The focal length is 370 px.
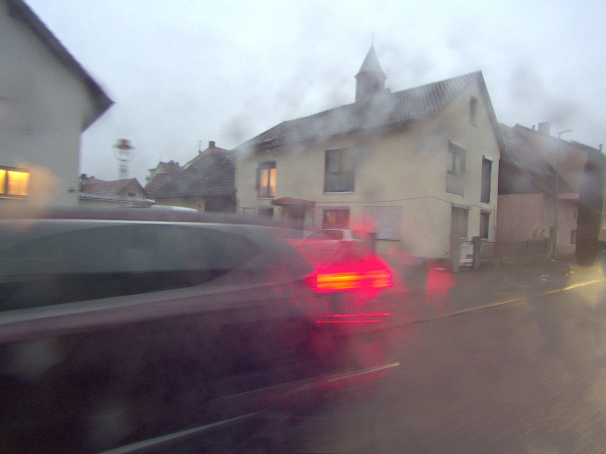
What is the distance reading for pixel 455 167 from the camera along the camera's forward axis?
16.7 meters

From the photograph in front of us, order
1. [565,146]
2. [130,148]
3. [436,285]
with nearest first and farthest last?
[436,285] < [130,148] < [565,146]

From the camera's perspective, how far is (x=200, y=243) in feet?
7.33

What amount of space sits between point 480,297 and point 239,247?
25.0 ft

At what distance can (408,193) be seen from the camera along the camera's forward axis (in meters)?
16.0

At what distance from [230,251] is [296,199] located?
16518 millimetres

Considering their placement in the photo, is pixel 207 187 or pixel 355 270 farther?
pixel 207 187

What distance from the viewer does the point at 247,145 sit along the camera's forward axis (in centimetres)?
2467

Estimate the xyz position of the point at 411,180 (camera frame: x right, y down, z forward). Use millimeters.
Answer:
(4653, -1905, 15907)

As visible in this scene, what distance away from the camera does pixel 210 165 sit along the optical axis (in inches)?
1198

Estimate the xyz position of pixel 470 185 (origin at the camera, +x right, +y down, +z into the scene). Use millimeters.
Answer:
(8246, -1954, 18172)

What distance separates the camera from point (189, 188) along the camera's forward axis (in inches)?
1112

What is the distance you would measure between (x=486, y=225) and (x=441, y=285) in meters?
11.8

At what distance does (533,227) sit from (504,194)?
2340mm

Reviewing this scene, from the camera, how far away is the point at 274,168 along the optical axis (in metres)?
21.0

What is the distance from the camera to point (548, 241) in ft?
67.6

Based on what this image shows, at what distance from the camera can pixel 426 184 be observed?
15.5 metres

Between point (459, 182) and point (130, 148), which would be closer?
point (130, 148)

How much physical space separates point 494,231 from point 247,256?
21.9 meters

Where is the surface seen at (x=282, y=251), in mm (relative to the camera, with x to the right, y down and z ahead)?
(-139, 162, 2531)

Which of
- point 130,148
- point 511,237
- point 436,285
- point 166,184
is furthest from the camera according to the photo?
point 166,184

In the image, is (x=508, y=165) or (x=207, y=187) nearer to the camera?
(x=508, y=165)

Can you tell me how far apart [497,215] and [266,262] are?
2187 centimetres
